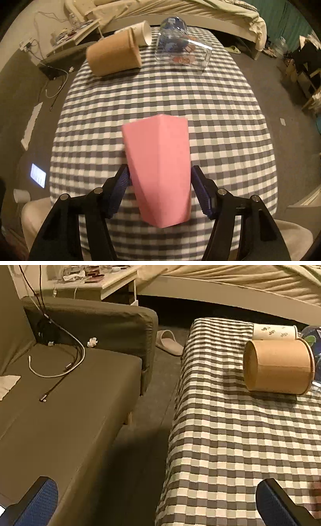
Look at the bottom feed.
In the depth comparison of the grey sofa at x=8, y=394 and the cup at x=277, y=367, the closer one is the cup.
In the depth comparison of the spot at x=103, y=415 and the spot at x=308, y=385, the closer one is the spot at x=308, y=385.
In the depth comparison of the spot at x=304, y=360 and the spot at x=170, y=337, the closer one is the spot at x=304, y=360.
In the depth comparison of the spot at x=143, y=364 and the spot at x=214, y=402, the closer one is the spot at x=214, y=402.
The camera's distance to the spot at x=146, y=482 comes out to 78.6 centimetres.
